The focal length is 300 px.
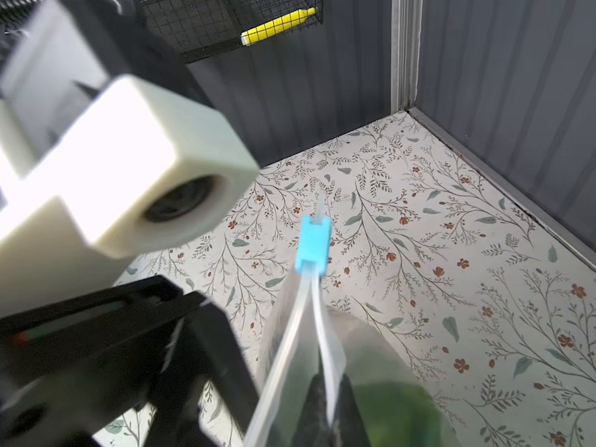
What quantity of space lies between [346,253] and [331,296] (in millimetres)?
77

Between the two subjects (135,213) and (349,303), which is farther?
(349,303)

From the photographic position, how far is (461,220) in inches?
18.91

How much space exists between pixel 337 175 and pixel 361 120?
0.230 metres

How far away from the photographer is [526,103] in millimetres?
438

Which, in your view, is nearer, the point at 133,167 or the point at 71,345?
the point at 133,167

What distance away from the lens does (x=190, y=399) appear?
12.9 cm

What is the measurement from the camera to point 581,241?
1.404 feet

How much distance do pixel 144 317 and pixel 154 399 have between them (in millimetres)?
40

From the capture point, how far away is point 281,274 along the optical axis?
0.504 meters

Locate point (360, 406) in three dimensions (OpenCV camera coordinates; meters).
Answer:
(0.051, 0.136, 0.237)

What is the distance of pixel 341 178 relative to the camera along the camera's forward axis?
611 millimetres

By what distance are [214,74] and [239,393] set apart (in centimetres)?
58.8

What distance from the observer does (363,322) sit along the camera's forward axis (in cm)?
41.8

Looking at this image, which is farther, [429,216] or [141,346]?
[429,216]

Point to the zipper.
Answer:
[326,344]

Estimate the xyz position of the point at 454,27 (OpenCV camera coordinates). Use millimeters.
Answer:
(291, -341, 522)

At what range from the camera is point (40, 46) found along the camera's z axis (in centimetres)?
6.3
